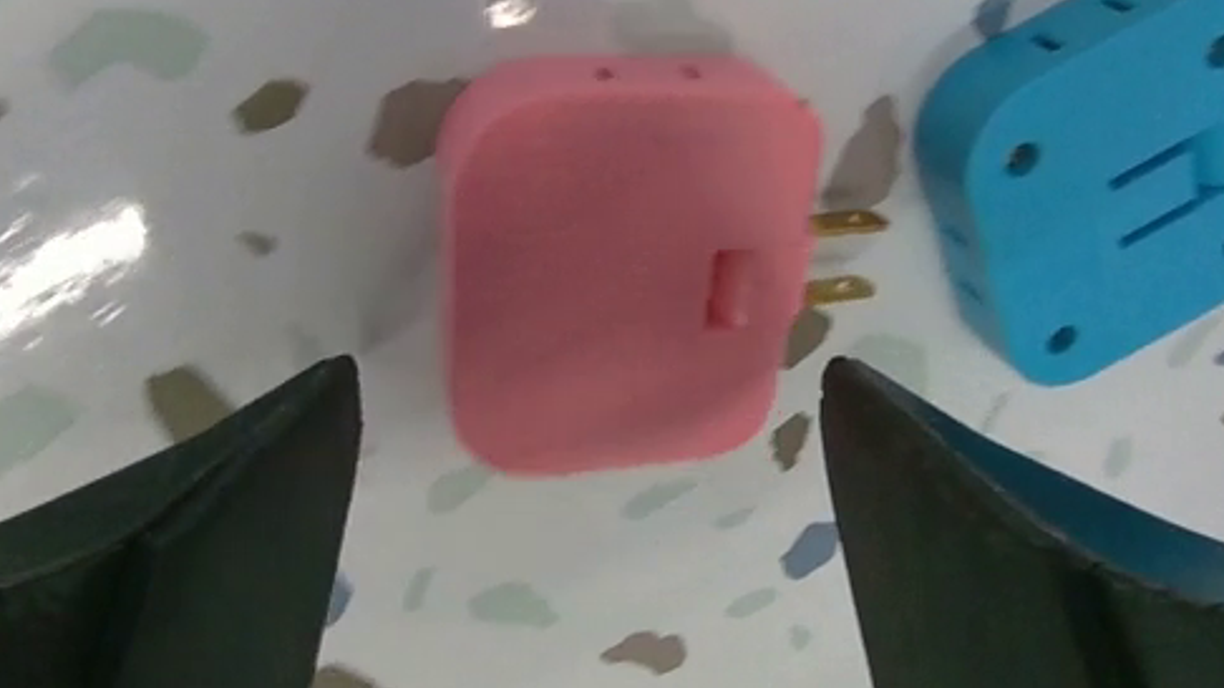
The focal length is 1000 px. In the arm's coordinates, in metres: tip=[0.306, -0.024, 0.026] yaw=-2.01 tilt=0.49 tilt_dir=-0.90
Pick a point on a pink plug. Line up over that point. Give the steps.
Pink plug: at (625, 263)
Where the gripper would land: (584, 375)
Gap right in the picture ≈ 0.006 m
Gap up in the picture ≈ 0.018 m
Picture right, in the arm's axes = (cos(yaw), sin(yaw)) = (cos(-2.01), sin(-2.01)) = (-0.425, -0.905)
Picture up, in the arm's axes = (-sin(yaw), cos(yaw)) = (0.905, -0.425)
Move = gap right · picture right + gap up · picture up = 0.006 · (-0.425, -0.905) + 0.018 · (0.905, -0.425) = (0.014, -0.013) m
Goal = tip + move = (0.306, -0.024) + (0.014, -0.013) = (0.320, -0.037) m
Distance to move = √(0.014² + (-0.013)²) = 0.019 m
Already lined up (within 0.02 m)? 0.019 < 0.02, so yes
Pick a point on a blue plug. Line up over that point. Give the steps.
Blue plug: at (1106, 185)
Where the gripper would land: (584, 375)
Gap right in the picture ≈ 0.086 m
Gap up in the picture ≈ 0.023 m
Picture right, in the arm's axes = (cos(yaw), sin(yaw)) = (cos(-2.01), sin(-2.01)) = (-0.425, -0.905)
Picture up, in the arm's axes = (-sin(yaw), cos(yaw)) = (0.905, -0.425)
Move = gap right · picture right + gap up · picture up = 0.086 · (-0.425, -0.905) + 0.023 · (0.905, -0.425) = (-0.016, -0.088) m
Goal = tip + move = (0.306, -0.024) + (-0.016, -0.088) = (0.290, -0.112) m
Distance to move = √((-0.016)² + (-0.088)²) = 0.089 m
Already lined up (within 0.02 m)? 0.089 ≥ 0.02, so no
